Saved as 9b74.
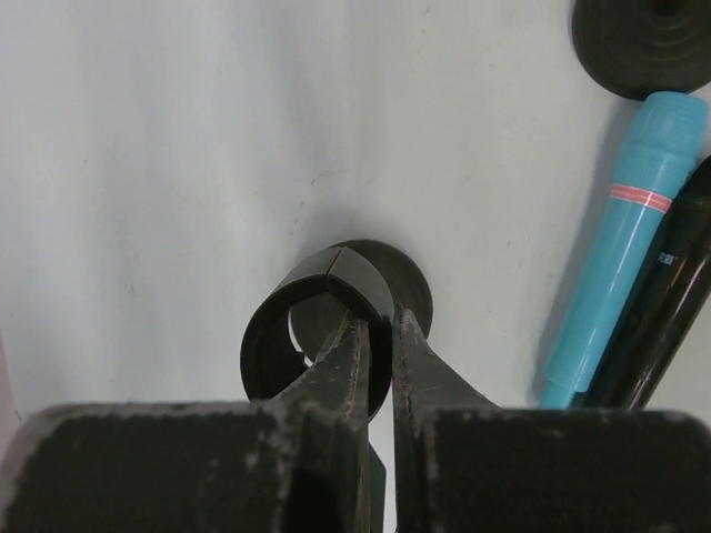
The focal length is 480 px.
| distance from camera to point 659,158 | 278 mm. |
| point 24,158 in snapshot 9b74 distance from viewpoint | 484 mm. |
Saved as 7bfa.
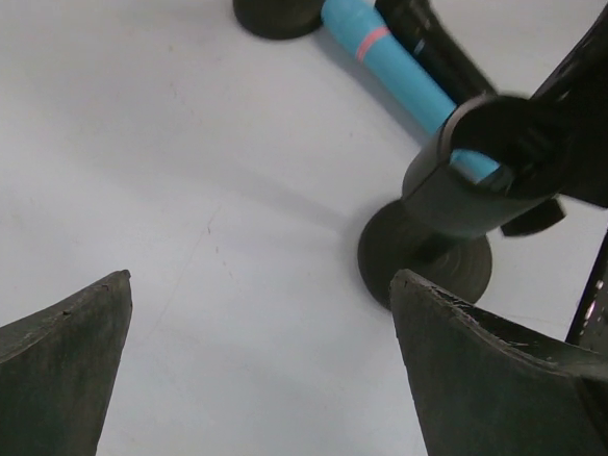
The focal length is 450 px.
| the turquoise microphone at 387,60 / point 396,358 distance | 267 mm. |
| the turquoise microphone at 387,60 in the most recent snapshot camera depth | 424 mm. |
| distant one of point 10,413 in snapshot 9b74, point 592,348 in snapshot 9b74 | Point 10,413 in snapshot 9b74. |
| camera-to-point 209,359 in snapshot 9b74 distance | 436 mm. |
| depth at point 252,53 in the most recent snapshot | 468 mm. |
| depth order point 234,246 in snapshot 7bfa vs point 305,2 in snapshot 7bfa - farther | Point 305,2 in snapshot 7bfa. |
